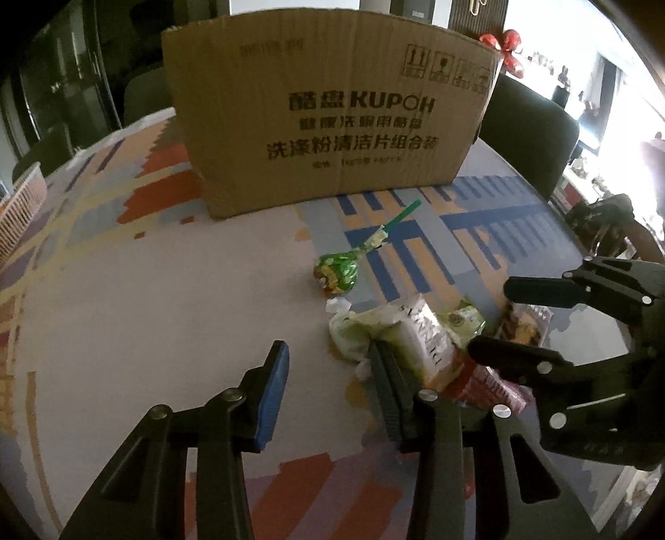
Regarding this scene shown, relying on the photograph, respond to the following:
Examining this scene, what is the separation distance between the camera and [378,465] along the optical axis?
10.5cm

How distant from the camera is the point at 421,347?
0.368 ft

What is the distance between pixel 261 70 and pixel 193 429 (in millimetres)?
163

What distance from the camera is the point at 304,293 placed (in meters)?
0.157

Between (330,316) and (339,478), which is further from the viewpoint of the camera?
(330,316)

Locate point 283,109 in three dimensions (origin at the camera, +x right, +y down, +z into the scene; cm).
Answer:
(-2.7, -10.3, 12.5)

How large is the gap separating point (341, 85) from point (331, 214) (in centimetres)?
9.9

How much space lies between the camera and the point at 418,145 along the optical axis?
174mm

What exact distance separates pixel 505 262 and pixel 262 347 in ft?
0.654

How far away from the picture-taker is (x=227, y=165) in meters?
0.147

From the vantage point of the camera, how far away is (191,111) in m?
0.105

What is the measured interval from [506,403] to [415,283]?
0.099 metres

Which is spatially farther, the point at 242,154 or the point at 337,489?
the point at 242,154

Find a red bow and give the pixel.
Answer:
(508, 47)

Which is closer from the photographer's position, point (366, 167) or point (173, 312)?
point (173, 312)

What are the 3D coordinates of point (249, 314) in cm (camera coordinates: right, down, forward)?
(-4.8, 1.9, 14.7)

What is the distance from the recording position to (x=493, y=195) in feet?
0.756

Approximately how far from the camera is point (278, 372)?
95mm
